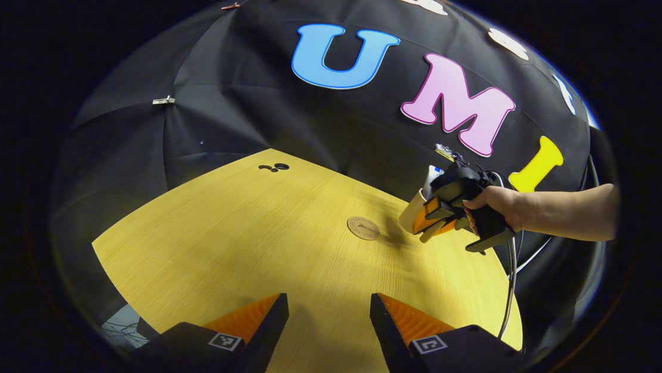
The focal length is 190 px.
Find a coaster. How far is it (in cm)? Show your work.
Pixel: (363, 228)
Edge pixels: (348, 220), (379, 236)
Apparent size = √((379 - 348)² + (236 - 220)²) = 35 px
Real size ≈ 9.0 cm
Depth = focal length · real size / apparent size = 190 · 9.0 / 35 = 48.9 cm
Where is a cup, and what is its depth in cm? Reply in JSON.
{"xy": [411, 210], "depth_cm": 39.8}
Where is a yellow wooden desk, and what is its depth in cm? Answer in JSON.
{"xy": [238, 244], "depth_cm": 29.4}
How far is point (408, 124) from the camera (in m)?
0.503
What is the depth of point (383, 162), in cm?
63.4
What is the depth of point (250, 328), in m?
0.093
